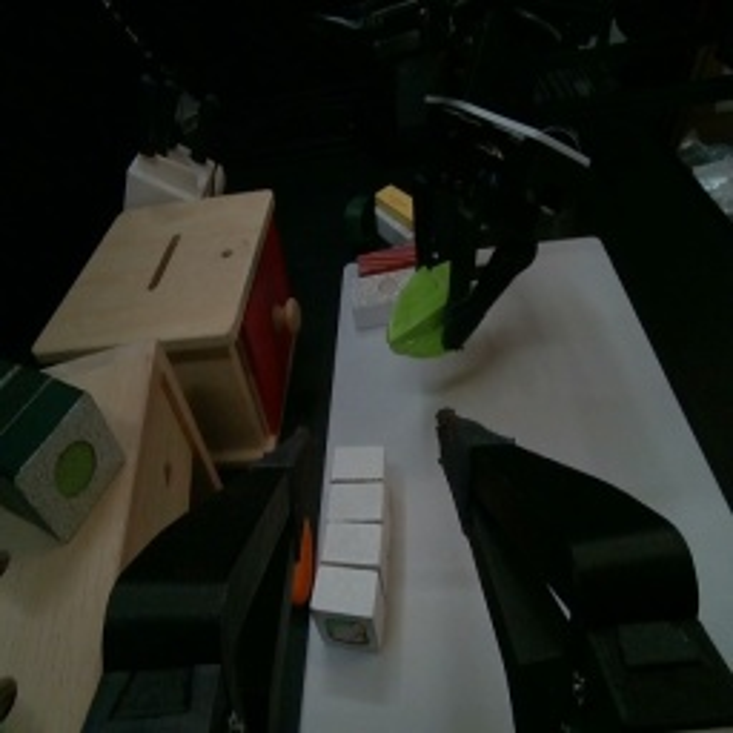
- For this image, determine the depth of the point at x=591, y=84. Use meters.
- 0.640 m.
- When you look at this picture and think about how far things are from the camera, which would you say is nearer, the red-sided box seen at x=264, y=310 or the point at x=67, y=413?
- The point at x=67, y=413.
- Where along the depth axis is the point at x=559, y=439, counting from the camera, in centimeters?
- 31.9 cm.
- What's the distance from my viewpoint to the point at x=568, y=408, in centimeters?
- 33.3 cm.
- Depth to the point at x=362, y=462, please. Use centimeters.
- 28.7 cm.
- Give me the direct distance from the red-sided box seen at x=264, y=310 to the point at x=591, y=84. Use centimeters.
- 57.6 cm.
